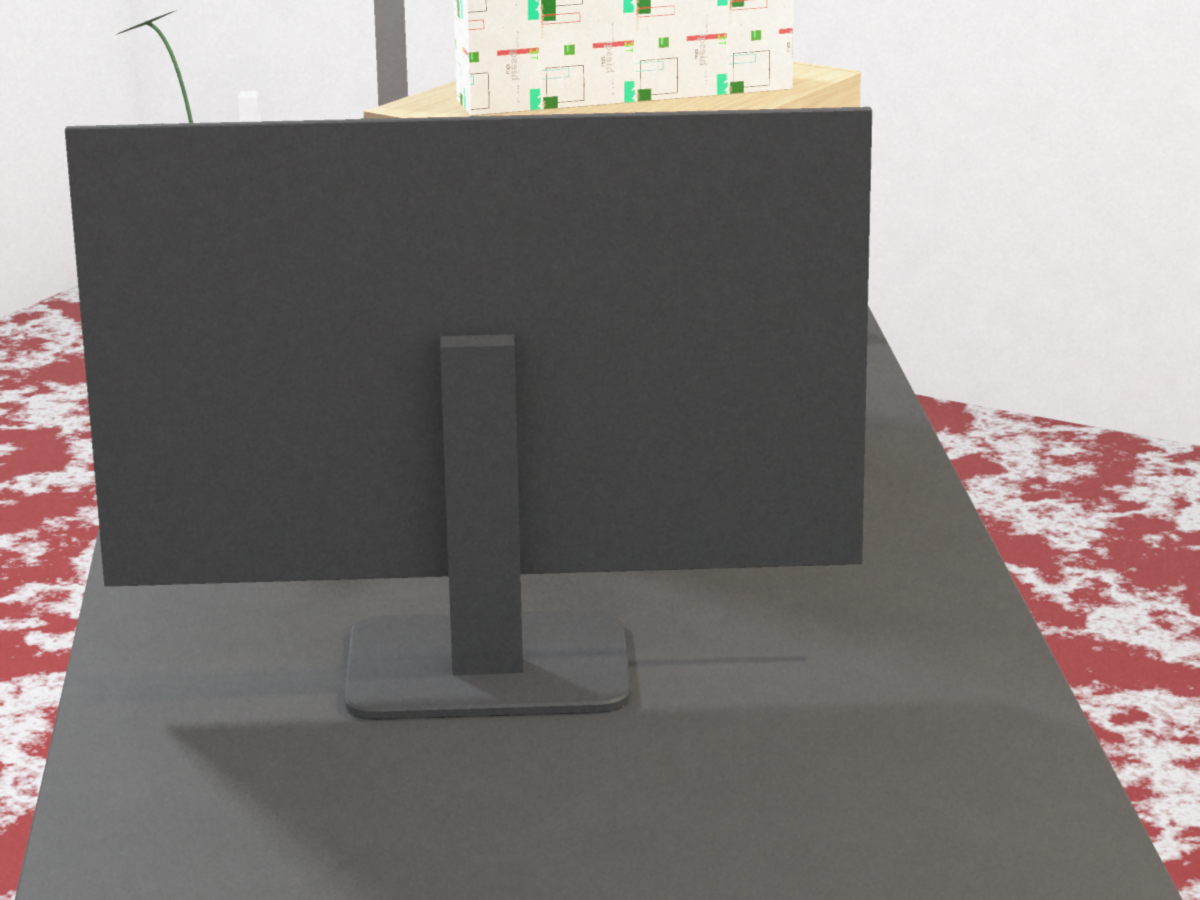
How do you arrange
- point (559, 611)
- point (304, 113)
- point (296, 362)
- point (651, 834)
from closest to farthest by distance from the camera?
point (651, 834)
point (296, 362)
point (559, 611)
point (304, 113)

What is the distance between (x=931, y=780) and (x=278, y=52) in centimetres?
413.5

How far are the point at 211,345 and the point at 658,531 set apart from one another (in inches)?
14.62

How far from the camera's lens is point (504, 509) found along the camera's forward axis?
6.922ft

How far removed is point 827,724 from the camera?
6.873ft

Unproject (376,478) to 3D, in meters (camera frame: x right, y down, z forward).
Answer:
(-0.171, 0.022, 2.125)

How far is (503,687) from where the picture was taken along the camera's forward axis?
2138 millimetres

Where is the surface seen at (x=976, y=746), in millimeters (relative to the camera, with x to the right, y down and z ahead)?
(279, 220, 2059)

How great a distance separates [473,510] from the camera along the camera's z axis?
2.11 m

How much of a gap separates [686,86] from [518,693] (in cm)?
60.6

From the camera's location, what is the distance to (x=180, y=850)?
193.2cm

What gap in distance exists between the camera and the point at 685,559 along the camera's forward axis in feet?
7.09

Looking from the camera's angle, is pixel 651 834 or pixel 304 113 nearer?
pixel 651 834

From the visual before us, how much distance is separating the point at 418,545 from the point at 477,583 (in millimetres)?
56

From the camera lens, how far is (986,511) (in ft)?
15.83

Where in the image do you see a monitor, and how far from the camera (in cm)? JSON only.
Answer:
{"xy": [476, 368], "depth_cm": 206.7}

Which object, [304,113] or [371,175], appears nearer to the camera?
[371,175]

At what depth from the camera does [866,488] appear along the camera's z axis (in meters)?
2.53
